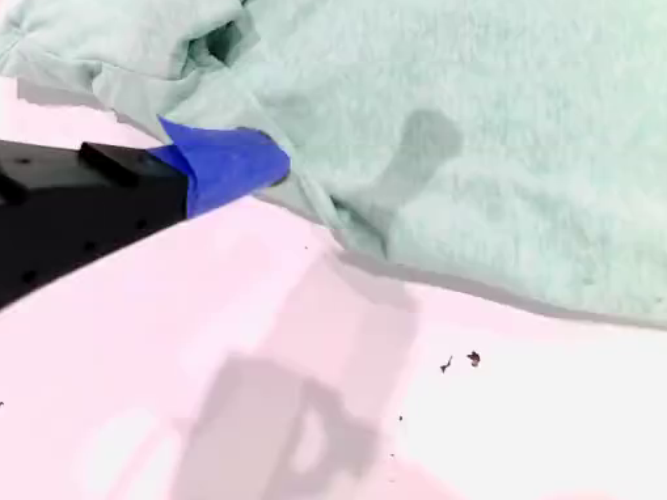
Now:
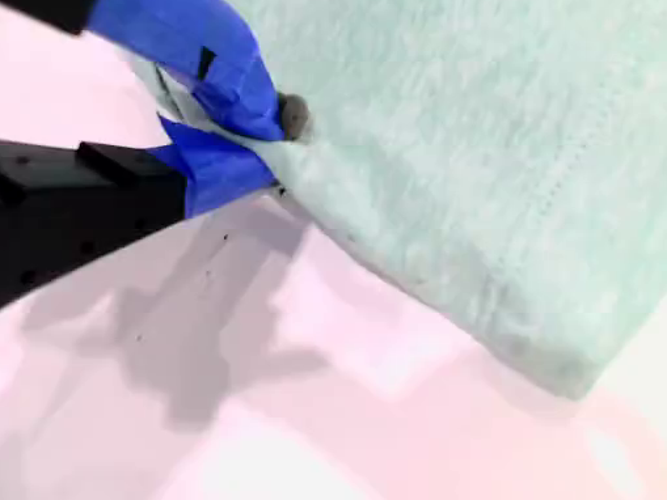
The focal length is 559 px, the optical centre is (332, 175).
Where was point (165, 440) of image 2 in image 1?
out of view
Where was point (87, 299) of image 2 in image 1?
[293, 447]
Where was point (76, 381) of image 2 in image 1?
out of view
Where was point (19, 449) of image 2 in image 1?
out of view
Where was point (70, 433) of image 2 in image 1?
out of view
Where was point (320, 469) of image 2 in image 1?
out of view
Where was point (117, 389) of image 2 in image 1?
out of view
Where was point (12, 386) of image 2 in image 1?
out of view
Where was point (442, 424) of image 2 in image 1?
out of view
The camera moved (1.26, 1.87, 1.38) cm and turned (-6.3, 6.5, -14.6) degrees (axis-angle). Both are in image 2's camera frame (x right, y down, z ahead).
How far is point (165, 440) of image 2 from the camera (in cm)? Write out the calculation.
In image 1: out of view, so can't triangulate
Estimated depth ≈ 10.5 cm
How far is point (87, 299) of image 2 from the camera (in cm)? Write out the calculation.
In image 1: (293, 447)
Lens distortion: too large to triangulate
Estimated depth ≈ 12.0 cm
